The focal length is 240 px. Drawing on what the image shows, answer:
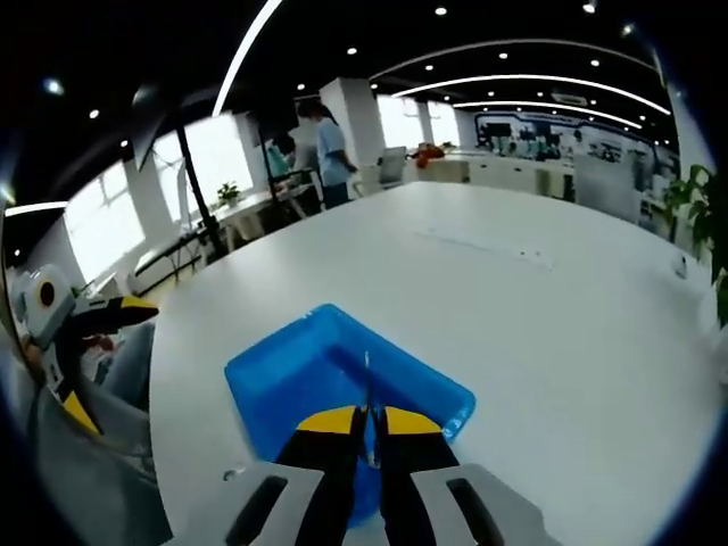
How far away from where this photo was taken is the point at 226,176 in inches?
120.92

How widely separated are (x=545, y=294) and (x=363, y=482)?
0.30 m

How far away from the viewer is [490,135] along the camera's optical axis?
12.178 ft

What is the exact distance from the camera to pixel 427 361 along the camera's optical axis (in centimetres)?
21.8

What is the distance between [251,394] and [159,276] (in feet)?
13.72

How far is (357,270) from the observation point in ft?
1.30

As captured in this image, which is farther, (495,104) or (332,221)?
(495,104)

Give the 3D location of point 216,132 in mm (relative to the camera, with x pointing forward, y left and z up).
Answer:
(2660, 2401, 2524)

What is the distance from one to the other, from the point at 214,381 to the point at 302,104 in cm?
206.3

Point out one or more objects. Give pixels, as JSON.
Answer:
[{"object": "tweezers", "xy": [366, 381]}]

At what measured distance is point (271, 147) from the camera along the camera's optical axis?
4.869 ft

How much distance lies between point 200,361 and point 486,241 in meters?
0.51

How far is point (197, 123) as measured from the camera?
2383 millimetres

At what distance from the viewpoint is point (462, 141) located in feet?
16.26

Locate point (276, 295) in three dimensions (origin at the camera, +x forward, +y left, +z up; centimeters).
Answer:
(37.5, 14.7, -0.8)

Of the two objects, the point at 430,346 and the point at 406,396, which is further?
the point at 430,346

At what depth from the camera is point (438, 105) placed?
446.0cm

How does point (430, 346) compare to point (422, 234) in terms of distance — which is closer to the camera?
point (430, 346)
